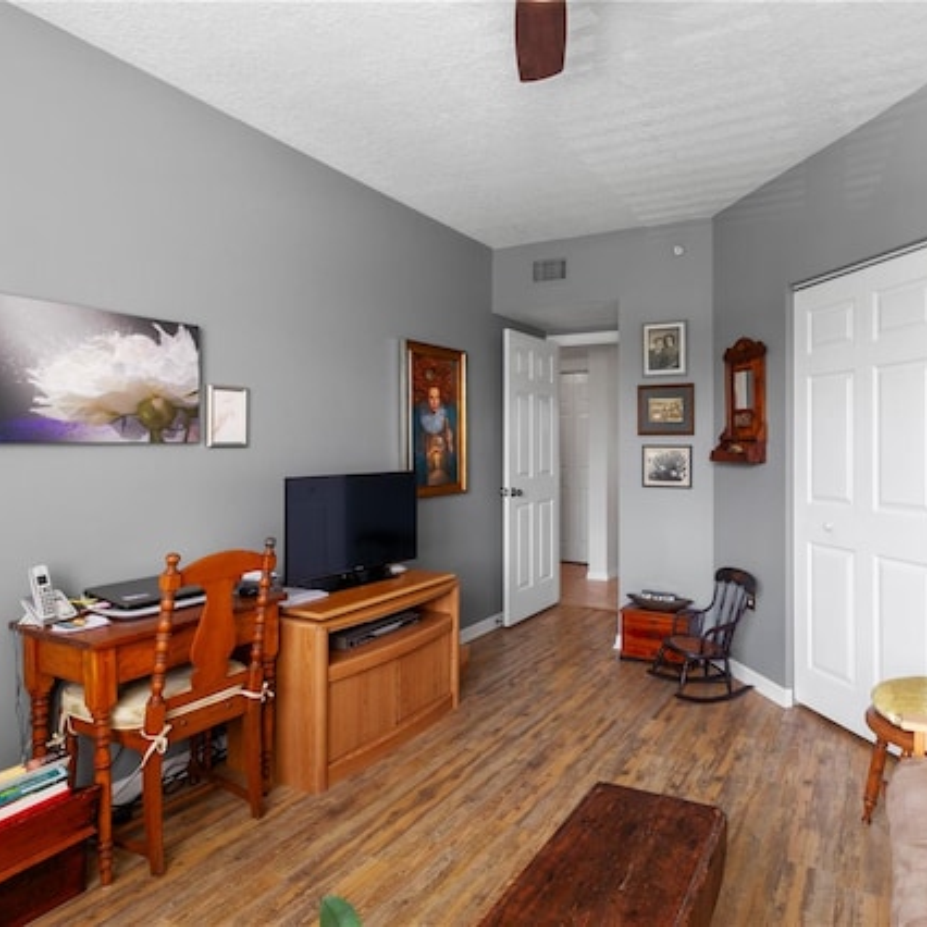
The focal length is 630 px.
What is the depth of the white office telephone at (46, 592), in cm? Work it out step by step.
Opposite edges: (30, 567), (66, 621)
Real span parallel to the image plane ≈ 21.6 cm
Span in pixels = sqrt((66 - 30)^2 + (621 - 567)^2) = 65 px
Distance from the camera = focal length * real span / span in pixels = 630 * 21.6 / 65 = 209.4 cm
